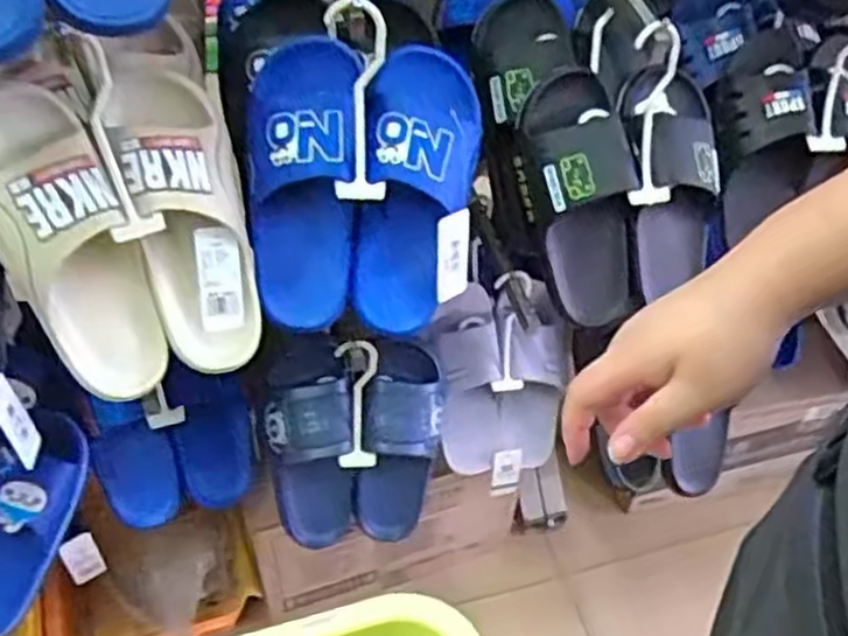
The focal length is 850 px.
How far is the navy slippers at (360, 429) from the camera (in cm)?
101.9
